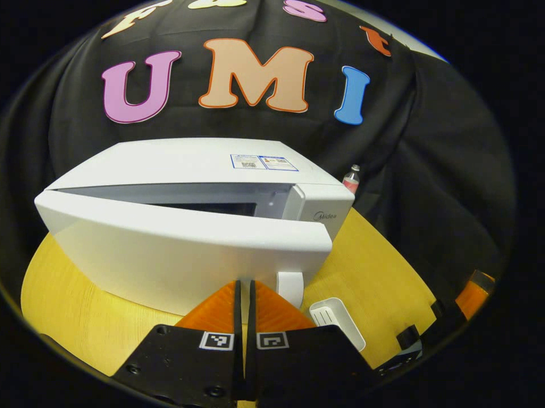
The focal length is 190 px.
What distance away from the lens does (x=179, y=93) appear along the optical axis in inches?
15.93

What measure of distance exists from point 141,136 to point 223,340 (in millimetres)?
674

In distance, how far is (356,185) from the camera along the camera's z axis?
1.819 feet

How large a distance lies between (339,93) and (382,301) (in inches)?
28.68

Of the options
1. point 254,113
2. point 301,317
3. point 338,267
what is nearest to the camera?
point 301,317

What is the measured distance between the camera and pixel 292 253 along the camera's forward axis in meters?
0.122

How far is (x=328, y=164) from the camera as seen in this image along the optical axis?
66.9cm

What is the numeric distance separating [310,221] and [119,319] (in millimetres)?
370

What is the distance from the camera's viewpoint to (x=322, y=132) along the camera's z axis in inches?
23.57

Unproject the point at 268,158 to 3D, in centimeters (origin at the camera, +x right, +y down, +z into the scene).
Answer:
(-0.5, -7.2, 24.9)

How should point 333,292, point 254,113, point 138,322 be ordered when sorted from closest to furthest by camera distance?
1. point 138,322
2. point 333,292
3. point 254,113

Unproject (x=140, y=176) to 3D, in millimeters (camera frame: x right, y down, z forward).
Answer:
(-136, -34, 151)

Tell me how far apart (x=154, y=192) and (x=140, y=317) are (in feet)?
0.865

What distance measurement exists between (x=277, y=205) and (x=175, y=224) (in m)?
0.122

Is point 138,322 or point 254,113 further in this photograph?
point 254,113

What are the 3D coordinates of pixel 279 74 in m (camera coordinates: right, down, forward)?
(0.042, -0.458, 0.430)

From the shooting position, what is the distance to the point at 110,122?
1.264ft

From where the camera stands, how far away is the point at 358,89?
47.7cm

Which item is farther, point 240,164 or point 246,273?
point 240,164

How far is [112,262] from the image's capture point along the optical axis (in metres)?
0.119

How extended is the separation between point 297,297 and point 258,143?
303mm

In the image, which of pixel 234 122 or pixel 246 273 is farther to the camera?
pixel 234 122

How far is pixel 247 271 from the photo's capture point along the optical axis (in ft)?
0.425
